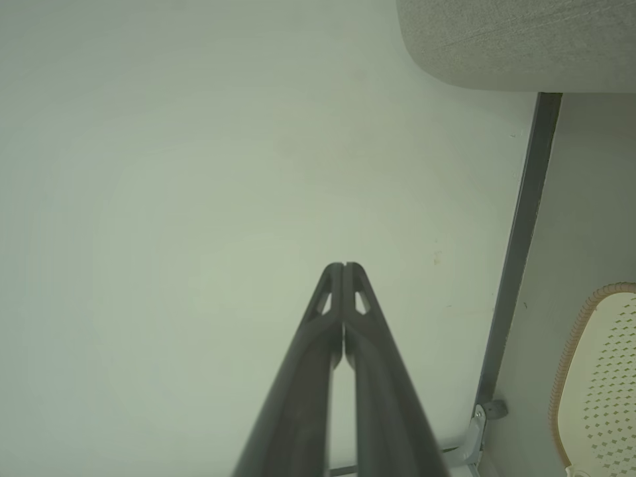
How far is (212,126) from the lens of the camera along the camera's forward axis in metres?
0.528

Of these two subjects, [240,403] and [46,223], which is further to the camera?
[240,403]

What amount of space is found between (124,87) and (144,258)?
0.892 ft

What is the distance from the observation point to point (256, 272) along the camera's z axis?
0.637 meters

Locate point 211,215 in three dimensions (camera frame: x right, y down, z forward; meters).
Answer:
(-0.180, -0.038, 0.586)

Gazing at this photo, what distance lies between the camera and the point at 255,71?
500 mm

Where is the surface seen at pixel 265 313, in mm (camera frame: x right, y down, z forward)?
(-106, 155, 674)

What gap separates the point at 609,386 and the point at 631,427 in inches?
3.13

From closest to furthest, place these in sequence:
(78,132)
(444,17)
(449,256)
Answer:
(444,17) < (78,132) < (449,256)

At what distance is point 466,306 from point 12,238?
861 mm

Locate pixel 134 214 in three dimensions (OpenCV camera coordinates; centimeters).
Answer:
(-30.1, -3.8, 57.5)

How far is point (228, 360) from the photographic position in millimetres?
716

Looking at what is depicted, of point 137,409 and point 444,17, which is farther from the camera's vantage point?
point 137,409

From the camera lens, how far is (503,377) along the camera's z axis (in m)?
0.768

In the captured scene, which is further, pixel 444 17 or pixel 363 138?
pixel 363 138

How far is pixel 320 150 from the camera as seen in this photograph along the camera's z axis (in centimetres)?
55.0

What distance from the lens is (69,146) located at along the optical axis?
20.70 inches

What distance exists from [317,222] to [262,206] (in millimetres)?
100

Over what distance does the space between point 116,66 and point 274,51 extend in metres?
0.218

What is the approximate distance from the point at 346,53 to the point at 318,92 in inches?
2.61

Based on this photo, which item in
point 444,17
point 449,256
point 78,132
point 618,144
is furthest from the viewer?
point 449,256

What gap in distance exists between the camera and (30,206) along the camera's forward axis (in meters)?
0.554

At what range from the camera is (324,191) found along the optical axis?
579mm
